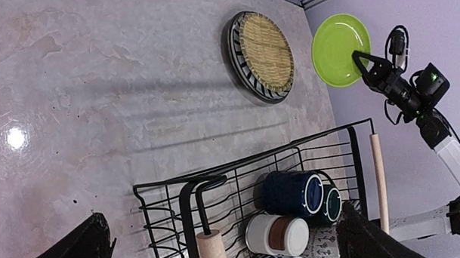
Is it a move to the right to line the TCP up with the dark blue mug at x=291, y=193? Reply YES or NO.
YES
How much further along its pointing direction must the tool tip go to reach the level of the dark blue mug at x=291, y=193?
23.9 centimeters
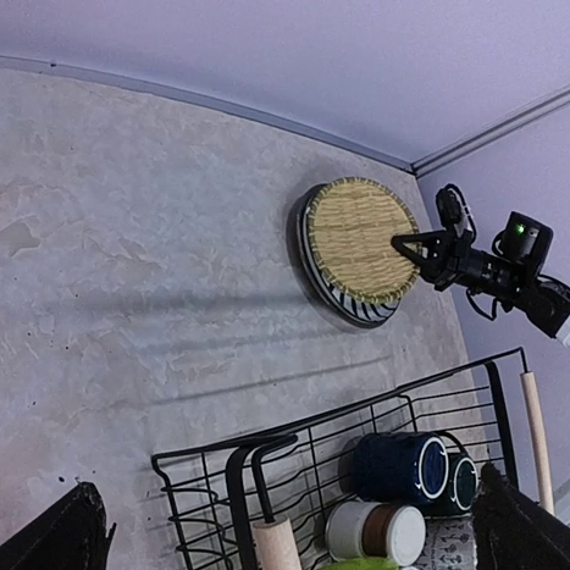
Is it a move to the right to line the TCP up with the dark blue mug at x=398, y=466? Reply YES or NO.
YES
How much further along its pointing direction must the tool tip go to reach the level of the dark blue mug at x=398, y=466?
23.8 centimeters
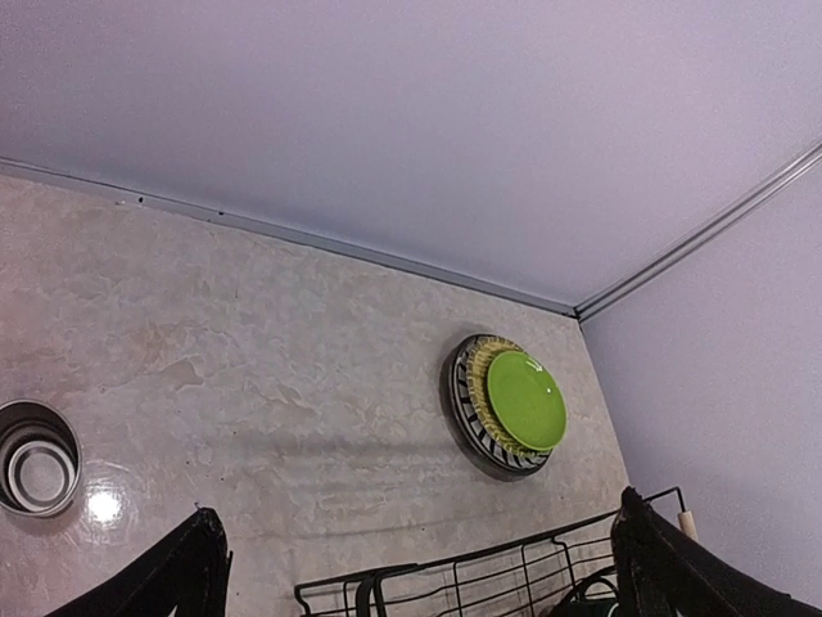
Is it a move to the right to line the TCP up with the metal cup? Reply YES or NO.
NO
How much further along its pointing direction must the tool tip go to reach the level of the metal cup?
12.4 centimeters
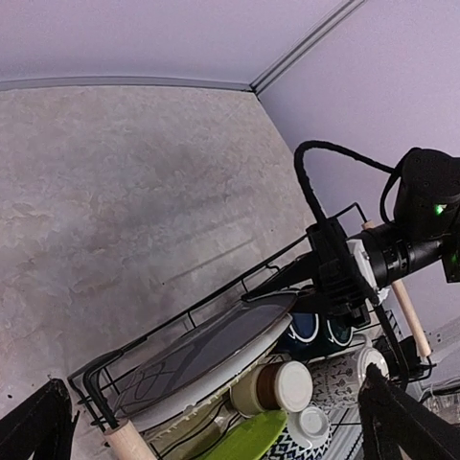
Is it a move to the right to line the TCP up with the lime-green plate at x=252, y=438? Reply YES or NO.
YES
How much further along its pointing direction must the tool tip go to reach the level of the lime-green plate?
13.1 centimeters
